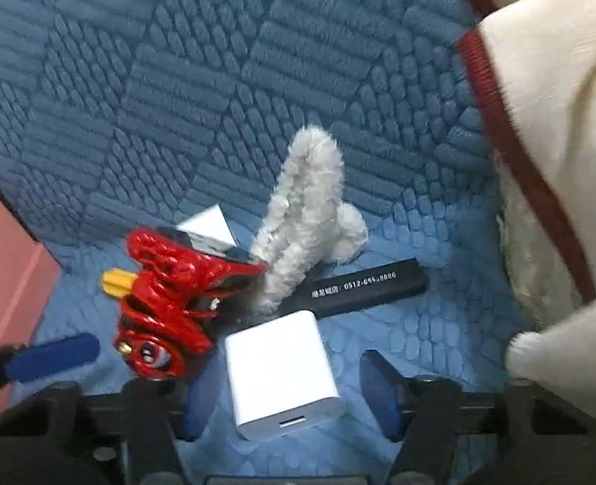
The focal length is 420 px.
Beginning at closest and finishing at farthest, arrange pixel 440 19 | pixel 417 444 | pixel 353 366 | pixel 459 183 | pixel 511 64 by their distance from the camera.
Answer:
1. pixel 417 444
2. pixel 511 64
3. pixel 440 19
4. pixel 353 366
5. pixel 459 183

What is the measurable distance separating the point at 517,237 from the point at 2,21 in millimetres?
339

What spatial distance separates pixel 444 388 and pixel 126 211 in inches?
10.49

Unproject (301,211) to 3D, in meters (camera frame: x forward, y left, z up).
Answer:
(0.237, -0.002, 0.017)

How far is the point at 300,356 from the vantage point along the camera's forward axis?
0.670 ft

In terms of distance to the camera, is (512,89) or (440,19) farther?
(440,19)

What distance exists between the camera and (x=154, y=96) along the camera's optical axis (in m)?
0.237

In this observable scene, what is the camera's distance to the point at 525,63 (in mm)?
131

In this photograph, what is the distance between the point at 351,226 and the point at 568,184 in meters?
0.128

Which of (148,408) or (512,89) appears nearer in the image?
(148,408)

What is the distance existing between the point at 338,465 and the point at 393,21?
0.220 m

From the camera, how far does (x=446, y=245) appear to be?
0.821ft

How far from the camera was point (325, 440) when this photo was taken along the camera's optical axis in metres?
0.195

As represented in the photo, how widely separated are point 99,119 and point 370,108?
17.0cm

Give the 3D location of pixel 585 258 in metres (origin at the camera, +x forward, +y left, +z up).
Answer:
(0.136, -0.109, -0.005)

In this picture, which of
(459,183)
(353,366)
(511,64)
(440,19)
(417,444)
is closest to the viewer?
(417,444)

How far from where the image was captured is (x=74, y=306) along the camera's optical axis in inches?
11.99

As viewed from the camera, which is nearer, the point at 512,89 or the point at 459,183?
the point at 512,89

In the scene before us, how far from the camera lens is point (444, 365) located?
0.664 feet

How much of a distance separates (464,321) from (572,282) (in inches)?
2.90

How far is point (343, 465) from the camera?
0.602 ft

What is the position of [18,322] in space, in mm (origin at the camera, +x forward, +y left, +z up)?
(276, 216, -61)

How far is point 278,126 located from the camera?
0.246m
